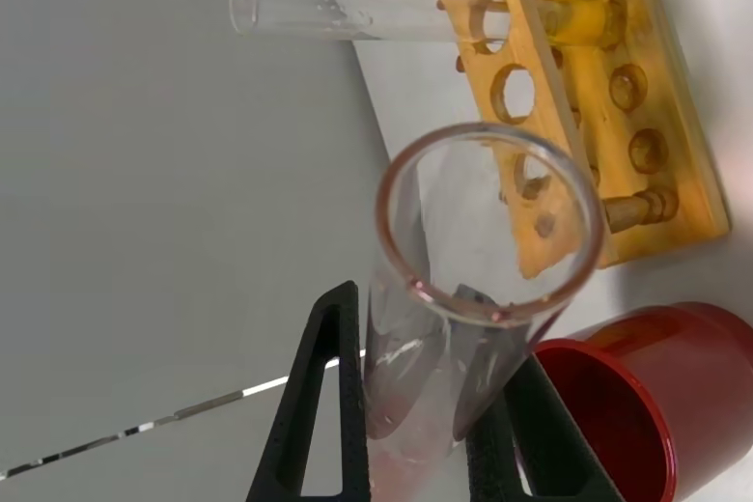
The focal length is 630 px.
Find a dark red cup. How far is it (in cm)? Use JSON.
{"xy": [665, 376], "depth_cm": 22.7}
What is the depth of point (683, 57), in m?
0.264
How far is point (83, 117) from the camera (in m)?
0.366
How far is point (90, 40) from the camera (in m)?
0.373
